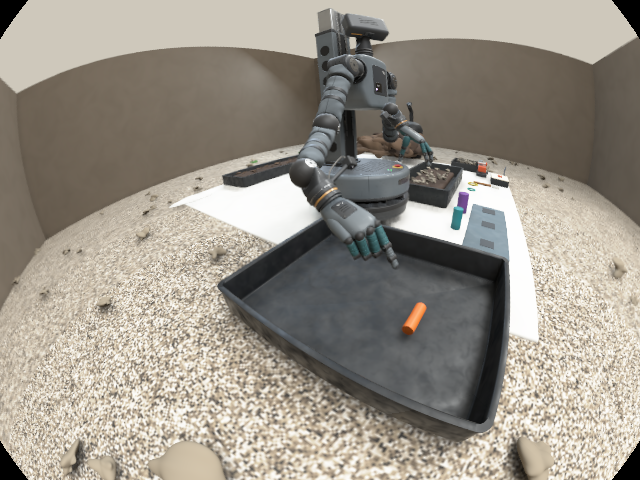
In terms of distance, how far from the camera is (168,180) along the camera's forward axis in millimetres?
2927

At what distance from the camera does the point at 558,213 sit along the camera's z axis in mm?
934

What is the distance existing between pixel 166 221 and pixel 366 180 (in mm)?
1253

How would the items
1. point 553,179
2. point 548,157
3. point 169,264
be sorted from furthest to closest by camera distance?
point 548,157 > point 553,179 > point 169,264

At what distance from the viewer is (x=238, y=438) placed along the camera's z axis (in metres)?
0.269

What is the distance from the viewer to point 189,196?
1669 millimetres

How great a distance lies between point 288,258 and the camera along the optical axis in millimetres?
699

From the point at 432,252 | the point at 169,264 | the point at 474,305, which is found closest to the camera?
the point at 474,305

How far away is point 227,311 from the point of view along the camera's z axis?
558 mm

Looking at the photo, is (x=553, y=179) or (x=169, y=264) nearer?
(x=169, y=264)

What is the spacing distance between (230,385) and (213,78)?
425.2cm

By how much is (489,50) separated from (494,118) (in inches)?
50.56

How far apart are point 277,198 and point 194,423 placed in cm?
122.6

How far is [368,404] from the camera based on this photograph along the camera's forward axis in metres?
0.317

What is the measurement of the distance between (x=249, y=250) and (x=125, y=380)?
623 mm

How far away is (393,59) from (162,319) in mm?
5059

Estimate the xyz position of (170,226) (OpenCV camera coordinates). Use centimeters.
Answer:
(-89.2, -8.1, 115.6)

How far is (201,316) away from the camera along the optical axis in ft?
1.773

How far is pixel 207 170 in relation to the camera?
3.032 meters

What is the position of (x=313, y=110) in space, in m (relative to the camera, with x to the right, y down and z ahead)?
(-0.156, -3.113, 4.871)

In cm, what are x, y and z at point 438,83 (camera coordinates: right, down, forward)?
(215.5, -284.6, 306.1)

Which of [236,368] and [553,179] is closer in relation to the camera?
[236,368]

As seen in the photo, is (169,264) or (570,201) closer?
(169,264)
